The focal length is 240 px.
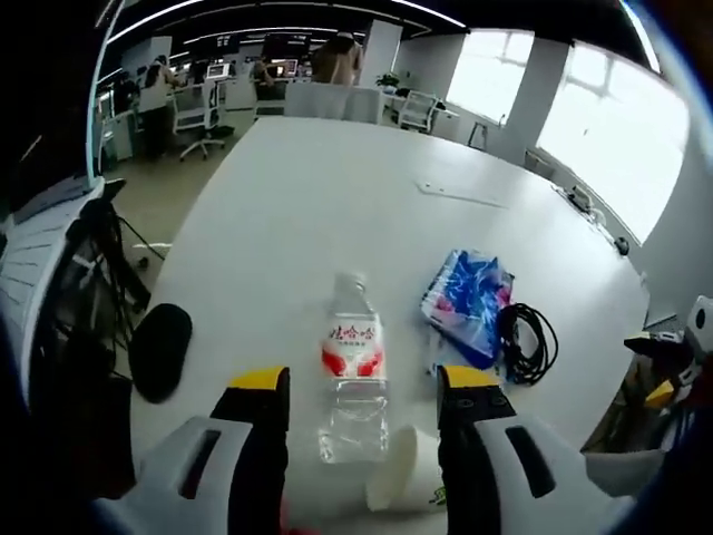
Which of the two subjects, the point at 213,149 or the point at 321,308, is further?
the point at 213,149

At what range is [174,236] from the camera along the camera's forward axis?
3.863 ft

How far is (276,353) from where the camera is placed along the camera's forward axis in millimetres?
196

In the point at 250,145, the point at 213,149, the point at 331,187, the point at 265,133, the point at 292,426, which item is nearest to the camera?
the point at 292,426

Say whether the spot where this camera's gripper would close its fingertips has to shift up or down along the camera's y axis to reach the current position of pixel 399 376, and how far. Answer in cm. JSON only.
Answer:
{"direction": "down", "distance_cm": 5.4}

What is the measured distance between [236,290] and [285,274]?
60mm

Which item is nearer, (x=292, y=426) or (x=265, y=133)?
(x=292, y=426)

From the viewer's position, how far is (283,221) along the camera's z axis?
0.324m

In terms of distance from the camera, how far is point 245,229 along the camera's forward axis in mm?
298

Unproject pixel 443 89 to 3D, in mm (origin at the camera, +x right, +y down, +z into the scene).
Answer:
(1543, -3385, 3392)

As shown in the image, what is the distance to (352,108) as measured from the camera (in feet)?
2.945

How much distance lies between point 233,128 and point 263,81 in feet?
3.455

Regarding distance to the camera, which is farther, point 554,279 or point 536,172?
point 536,172

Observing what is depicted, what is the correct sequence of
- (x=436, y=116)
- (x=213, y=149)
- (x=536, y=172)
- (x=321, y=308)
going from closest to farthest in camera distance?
(x=321, y=308) < (x=536, y=172) < (x=213, y=149) < (x=436, y=116)

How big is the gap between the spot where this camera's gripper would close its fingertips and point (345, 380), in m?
0.037

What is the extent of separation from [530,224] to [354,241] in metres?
0.527

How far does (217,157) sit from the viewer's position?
199.6 centimetres

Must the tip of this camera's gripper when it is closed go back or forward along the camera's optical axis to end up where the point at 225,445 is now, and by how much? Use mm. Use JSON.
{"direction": "back", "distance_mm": 79}

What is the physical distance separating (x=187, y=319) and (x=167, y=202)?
6.471 ft

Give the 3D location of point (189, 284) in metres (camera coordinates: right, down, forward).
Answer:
(-0.201, 0.021, 0.218)

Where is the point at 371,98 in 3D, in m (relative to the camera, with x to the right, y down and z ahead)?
(0.037, -0.776, 0.892)

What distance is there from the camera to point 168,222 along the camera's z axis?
1251mm

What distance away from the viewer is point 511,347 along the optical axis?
0.216 m

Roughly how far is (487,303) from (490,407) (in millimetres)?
231

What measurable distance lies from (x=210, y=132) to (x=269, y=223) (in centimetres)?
285.9

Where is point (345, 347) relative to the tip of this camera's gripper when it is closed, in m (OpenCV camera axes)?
(-0.010, 0.007, 0.037)

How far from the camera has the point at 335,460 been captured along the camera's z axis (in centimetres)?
14.1
